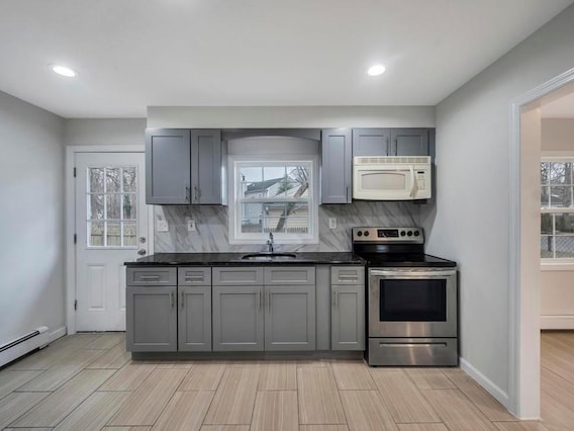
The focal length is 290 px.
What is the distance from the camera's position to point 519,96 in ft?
6.11

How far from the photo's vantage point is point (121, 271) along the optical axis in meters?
3.34

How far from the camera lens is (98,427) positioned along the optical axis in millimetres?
1861

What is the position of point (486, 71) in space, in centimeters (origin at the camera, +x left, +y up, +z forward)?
(-153, 110, 219)

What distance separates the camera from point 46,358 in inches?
109

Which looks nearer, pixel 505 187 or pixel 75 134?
pixel 505 187

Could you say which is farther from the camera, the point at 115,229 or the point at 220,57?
the point at 115,229

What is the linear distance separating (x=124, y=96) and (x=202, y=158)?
89 cm

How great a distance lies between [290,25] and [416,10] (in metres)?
0.71

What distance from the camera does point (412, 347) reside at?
8.37 feet

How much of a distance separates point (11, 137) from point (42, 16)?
1650 mm

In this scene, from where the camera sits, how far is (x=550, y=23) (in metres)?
1.65

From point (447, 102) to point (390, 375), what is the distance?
2537 millimetres

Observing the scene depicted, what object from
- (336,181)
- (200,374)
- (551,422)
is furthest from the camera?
(336,181)

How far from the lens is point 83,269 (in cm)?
335

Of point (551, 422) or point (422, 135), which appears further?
point (422, 135)

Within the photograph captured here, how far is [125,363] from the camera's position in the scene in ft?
8.73

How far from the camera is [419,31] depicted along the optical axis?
177cm

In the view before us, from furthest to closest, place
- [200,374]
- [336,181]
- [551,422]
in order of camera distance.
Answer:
[336,181]
[200,374]
[551,422]

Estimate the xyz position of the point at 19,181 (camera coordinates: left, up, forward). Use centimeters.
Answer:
(256, 32, 279)

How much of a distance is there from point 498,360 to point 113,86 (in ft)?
12.4

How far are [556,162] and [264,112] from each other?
11.6 ft

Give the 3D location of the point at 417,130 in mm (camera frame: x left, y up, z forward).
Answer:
(-1357, 883, 2970)
